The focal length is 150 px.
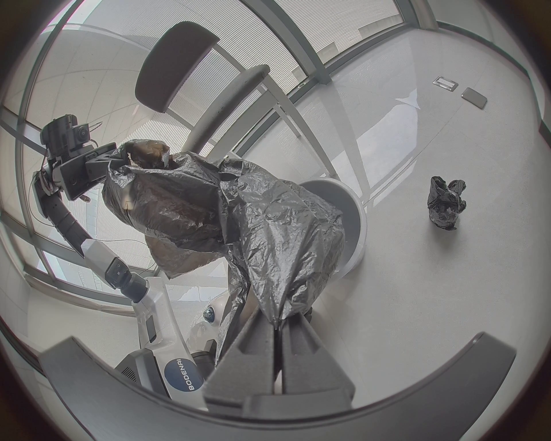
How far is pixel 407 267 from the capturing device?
1.031ft

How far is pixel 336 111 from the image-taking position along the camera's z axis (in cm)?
64.9

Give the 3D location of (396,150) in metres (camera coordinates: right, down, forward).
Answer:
(0.439, -0.252, 0.414)

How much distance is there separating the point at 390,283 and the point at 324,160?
44.4cm

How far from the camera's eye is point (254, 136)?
3.247 feet

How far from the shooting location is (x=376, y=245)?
1.280 feet

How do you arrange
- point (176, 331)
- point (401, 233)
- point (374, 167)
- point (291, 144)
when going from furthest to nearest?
point (291, 144) > point (374, 167) > point (401, 233) > point (176, 331)

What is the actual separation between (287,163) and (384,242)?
1.878 ft

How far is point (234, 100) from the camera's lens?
0.855ft

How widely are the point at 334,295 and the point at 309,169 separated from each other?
517 millimetres

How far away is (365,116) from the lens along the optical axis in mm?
531

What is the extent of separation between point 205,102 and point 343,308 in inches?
49.88

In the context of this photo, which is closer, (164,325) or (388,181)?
(164,325)

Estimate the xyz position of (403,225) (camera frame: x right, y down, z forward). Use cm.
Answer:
(37.8, 1.5, 35.1)

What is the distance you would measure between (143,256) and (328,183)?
213.2cm

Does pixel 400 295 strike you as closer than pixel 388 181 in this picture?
Yes

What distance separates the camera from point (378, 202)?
421 millimetres

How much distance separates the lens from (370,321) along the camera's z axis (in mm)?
327

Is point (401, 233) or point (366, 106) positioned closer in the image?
point (401, 233)

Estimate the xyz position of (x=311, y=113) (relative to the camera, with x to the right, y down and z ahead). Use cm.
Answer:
(22.1, -64.9, 76.5)

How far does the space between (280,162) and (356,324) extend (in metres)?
0.79

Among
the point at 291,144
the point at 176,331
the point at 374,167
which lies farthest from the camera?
the point at 291,144

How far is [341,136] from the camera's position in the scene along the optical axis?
584mm
